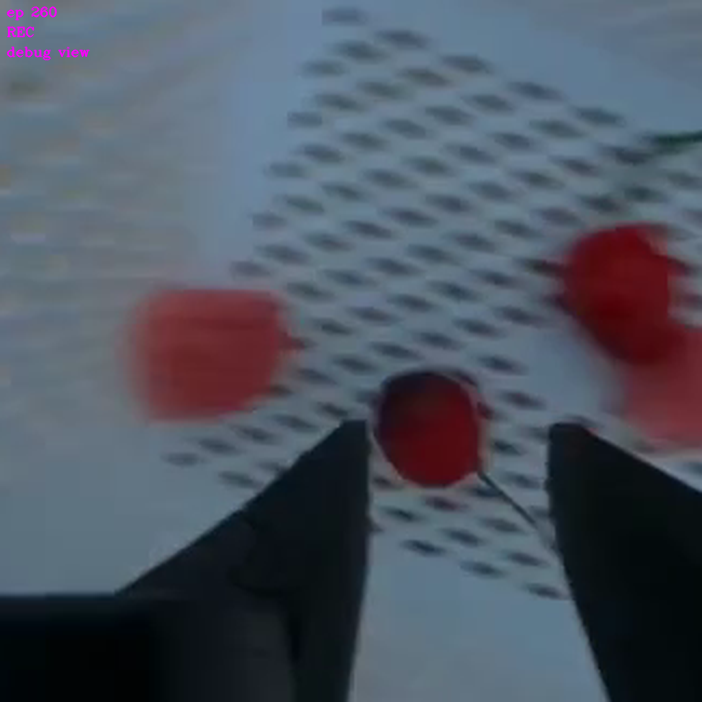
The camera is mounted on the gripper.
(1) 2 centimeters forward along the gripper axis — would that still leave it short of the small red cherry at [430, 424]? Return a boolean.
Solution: true
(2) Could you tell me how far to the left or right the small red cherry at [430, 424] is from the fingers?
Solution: 0.3 centimeters to the left
